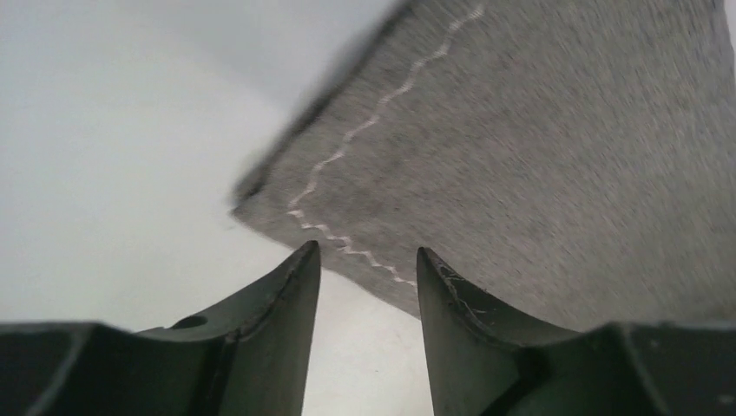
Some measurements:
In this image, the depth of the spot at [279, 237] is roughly eight inches.
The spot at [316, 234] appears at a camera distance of eight inches.
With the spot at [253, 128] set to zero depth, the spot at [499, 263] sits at four inches.
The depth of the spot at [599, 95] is eight inches.
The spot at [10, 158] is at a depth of six inches.
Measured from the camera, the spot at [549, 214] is ten inches away.
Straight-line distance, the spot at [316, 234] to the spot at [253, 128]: three inches.
